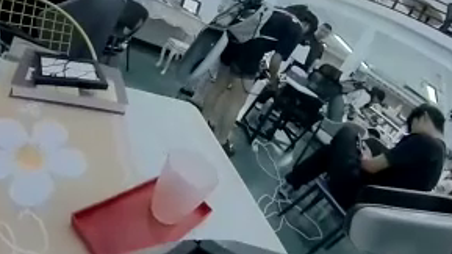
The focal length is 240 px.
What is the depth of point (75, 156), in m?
0.354
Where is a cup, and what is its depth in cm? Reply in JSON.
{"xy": [182, 185], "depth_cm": 29.5}
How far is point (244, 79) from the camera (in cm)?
159.8
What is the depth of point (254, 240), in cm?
37.8
